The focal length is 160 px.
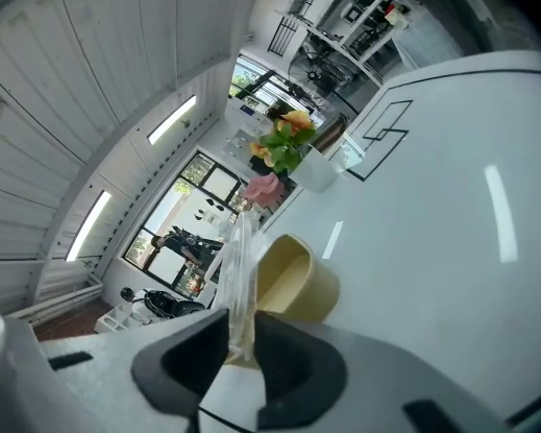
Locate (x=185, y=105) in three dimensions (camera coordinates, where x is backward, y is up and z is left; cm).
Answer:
(-215.9, 191.3, 135.2)

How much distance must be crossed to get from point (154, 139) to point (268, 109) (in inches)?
121.75

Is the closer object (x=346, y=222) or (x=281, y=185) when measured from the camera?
(x=346, y=222)

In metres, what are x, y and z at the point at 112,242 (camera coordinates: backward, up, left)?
(-2.406, -0.488, 3.462)

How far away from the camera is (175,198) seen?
331.6cm

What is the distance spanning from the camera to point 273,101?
151.05 inches

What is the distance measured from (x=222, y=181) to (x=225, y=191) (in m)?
0.289

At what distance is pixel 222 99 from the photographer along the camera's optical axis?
135.74 inches

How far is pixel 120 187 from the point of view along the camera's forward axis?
211.1 centimetres

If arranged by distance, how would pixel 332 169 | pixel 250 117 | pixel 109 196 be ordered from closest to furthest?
1. pixel 332 169
2. pixel 109 196
3. pixel 250 117

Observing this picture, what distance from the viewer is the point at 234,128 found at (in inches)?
155.69

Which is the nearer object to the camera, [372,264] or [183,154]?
[372,264]

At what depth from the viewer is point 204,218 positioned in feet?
10.789

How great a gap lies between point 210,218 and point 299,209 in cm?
326.7

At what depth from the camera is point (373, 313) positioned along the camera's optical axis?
0.310 ft

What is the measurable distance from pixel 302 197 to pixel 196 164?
4029mm

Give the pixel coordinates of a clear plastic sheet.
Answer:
[237,262]

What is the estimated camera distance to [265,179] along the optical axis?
10.750 ft
